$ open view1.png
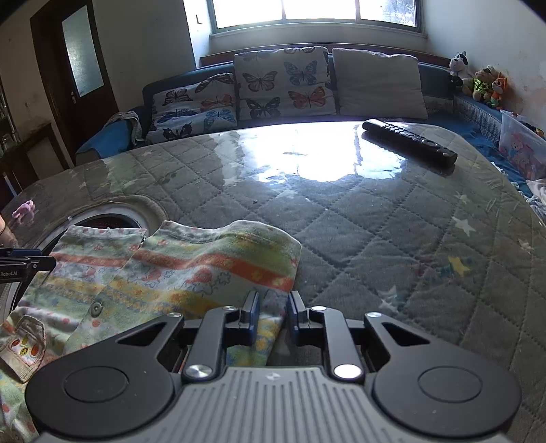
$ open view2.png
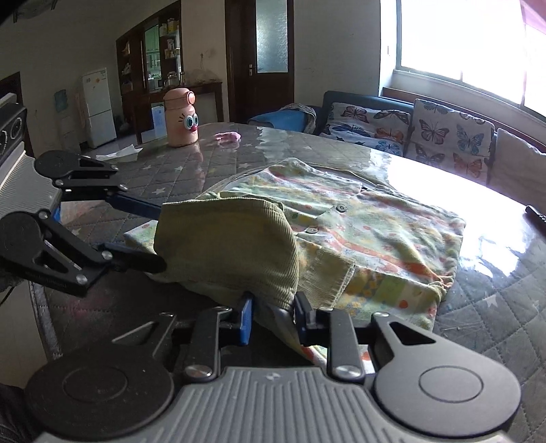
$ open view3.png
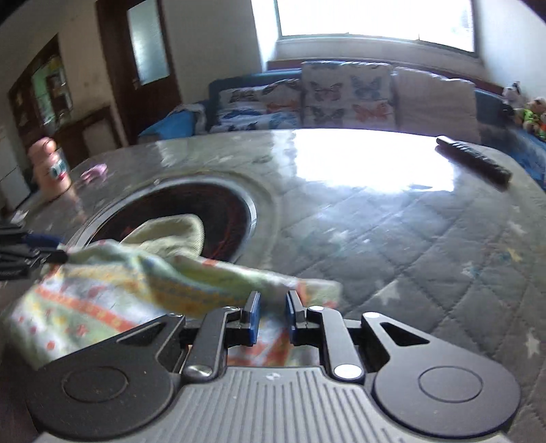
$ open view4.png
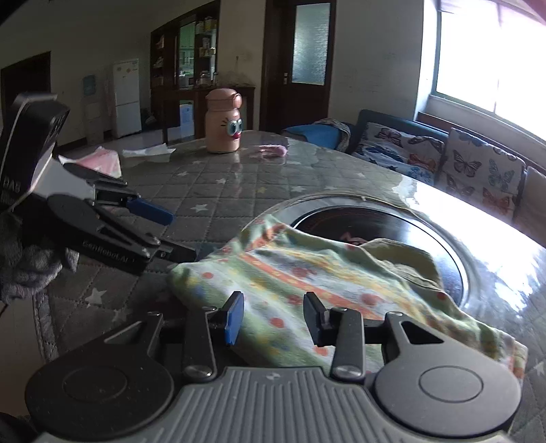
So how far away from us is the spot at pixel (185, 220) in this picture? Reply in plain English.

The spot at pixel (185, 220) appears at a camera distance of 31.7 cm.

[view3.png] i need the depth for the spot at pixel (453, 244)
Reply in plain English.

The depth of the spot at pixel (453, 244) is 20.3 cm.

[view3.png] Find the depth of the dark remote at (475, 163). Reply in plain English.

The camera depth at the dark remote at (475, 163) is 31.9 cm.

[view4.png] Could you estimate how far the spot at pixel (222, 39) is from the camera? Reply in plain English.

Along the camera's viewing axis, the spot at pixel (222, 39) is 254.3 cm out.

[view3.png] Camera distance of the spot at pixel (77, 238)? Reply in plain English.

The camera sees the spot at pixel (77, 238) at a depth of 29.5 cm.

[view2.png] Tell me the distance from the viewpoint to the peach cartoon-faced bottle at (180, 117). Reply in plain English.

Looking through the camera, the peach cartoon-faced bottle at (180, 117) is about 56.6 cm away.

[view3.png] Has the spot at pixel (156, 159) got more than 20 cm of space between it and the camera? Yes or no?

yes

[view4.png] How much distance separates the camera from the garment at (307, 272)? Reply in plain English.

From where the picture was taken, the garment at (307, 272) is about 21.7 cm away.

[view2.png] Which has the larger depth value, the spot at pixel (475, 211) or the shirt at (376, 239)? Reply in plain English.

From the camera's viewpoint, the farther of the spot at pixel (475, 211) and the shirt at (376, 239) is the spot at pixel (475, 211).

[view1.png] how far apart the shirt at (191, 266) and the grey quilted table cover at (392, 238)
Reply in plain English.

Measured point to point, the shirt at (191, 266) and the grey quilted table cover at (392, 238) are 16.7 cm apart.

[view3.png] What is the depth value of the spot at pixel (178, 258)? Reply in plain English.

The spot at pixel (178, 258) appears at a camera distance of 19.3 cm.

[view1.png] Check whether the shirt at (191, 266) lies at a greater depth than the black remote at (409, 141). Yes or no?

no

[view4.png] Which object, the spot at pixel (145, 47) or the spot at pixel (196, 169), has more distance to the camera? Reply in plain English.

Ranking the spot at pixel (145, 47) and the spot at pixel (196, 169) by depth, the farther comes out as the spot at pixel (145, 47).

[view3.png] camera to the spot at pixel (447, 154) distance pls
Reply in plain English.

Measured from the camera, the spot at pixel (447, 154) is 36.6 cm away.

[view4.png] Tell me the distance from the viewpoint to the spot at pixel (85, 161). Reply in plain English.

Looking through the camera, the spot at pixel (85, 161) is about 36.7 cm away.

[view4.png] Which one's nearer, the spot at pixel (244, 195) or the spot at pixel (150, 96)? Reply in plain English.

Comparing the spot at pixel (244, 195) with the spot at pixel (150, 96), the nearer to the camera is the spot at pixel (244, 195).

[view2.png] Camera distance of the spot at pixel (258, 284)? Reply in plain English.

The spot at pixel (258, 284) has a depth from the camera of 14.1 cm.

